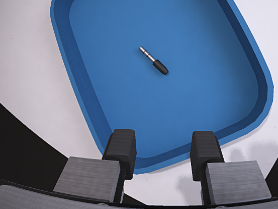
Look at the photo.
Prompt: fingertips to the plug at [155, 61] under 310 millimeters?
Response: yes

